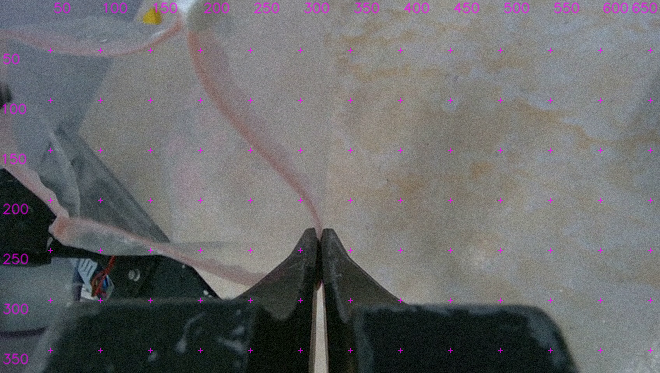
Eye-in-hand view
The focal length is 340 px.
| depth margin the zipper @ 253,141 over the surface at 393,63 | 2.6 inches |
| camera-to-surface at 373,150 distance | 10.7 inches |
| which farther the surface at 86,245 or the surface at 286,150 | the surface at 86,245 |
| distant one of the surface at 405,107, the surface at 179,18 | the surface at 179,18 |
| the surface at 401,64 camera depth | 10.9 inches |
